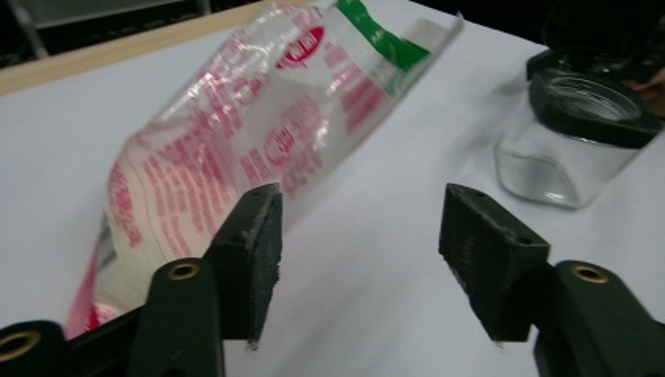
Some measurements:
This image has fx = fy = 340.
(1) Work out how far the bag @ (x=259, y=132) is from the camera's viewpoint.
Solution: ~162 mm
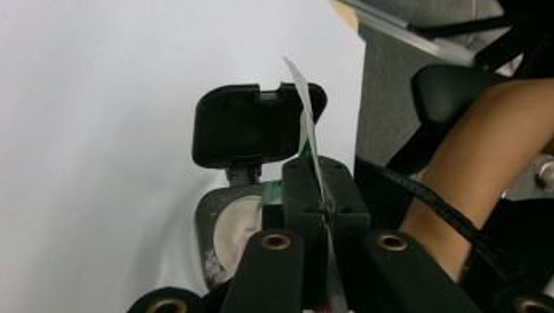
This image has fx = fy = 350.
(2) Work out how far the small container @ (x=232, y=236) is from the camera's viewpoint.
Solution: ~223 mm
